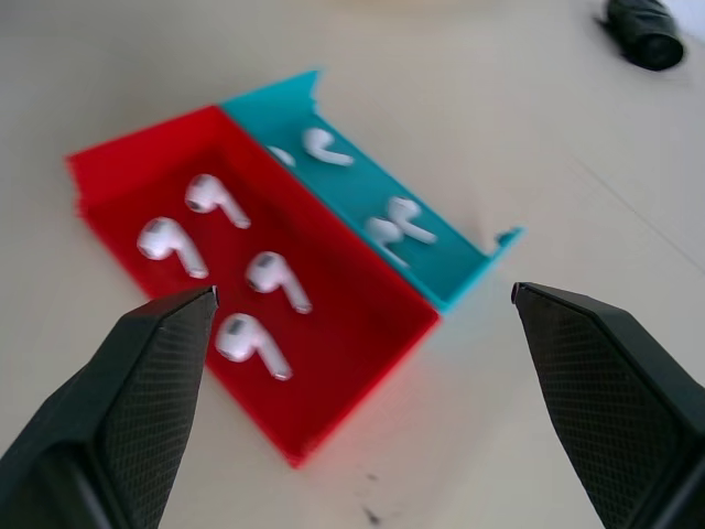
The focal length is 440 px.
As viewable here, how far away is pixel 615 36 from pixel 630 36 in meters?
0.036

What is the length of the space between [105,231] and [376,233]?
0.150 metres

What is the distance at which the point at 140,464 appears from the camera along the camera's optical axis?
65 mm

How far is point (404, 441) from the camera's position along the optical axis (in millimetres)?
203

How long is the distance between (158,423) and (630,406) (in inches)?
2.88

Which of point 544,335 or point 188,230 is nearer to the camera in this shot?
point 544,335

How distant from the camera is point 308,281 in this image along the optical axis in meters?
0.241

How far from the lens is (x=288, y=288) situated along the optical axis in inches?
9.14

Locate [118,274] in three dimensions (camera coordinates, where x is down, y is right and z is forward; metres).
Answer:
(0.005, -0.119, 0.225)

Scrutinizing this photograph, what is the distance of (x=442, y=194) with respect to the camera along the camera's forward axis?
0.308m

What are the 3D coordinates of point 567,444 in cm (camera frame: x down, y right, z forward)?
(3.4, 4.1, 8.0)

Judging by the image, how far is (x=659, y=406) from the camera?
0.059 m

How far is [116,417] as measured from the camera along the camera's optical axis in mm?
59

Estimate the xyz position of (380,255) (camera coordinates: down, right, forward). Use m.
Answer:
(-0.005, 0.017, 0.221)

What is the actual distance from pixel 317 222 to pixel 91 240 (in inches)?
4.82

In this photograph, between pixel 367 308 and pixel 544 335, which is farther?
pixel 367 308

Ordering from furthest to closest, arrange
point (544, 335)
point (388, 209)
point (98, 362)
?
1. point (388, 209)
2. point (544, 335)
3. point (98, 362)

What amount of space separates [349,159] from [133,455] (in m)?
0.260

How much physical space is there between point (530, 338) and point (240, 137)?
0.210m

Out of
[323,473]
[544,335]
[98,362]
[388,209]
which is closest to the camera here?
[98,362]

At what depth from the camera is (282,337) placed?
0.717 feet

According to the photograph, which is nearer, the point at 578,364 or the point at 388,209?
the point at 578,364

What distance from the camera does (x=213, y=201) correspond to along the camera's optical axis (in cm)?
25.0
